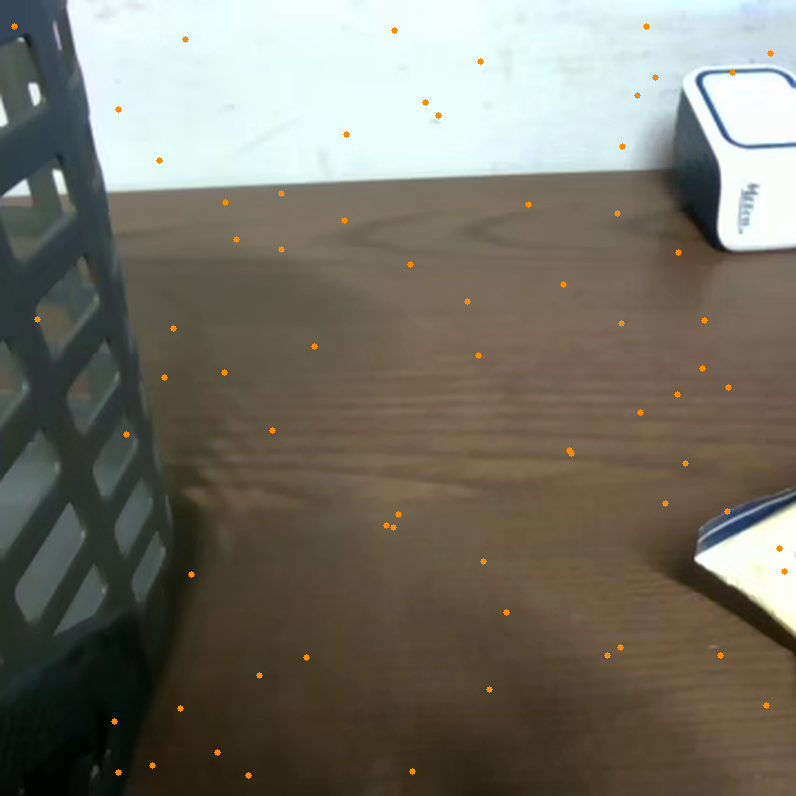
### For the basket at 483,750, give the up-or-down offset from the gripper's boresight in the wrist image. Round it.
Down 0.12 m

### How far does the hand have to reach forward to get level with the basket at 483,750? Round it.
0.08 m

